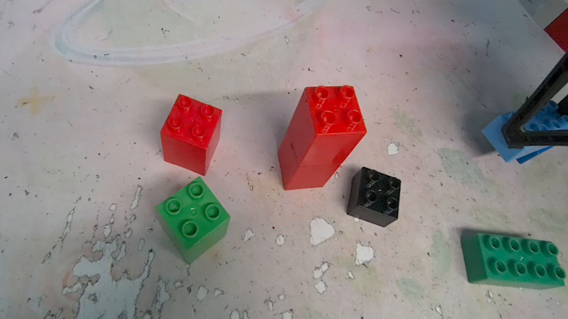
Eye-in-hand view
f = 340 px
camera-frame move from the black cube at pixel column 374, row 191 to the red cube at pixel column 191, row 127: 128 millimeters left, 41 millimeters up and 21 millimeters back
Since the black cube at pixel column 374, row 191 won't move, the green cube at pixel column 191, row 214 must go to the right in the image to meet it.
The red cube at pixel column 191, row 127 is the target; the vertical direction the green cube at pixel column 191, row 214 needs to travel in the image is up.
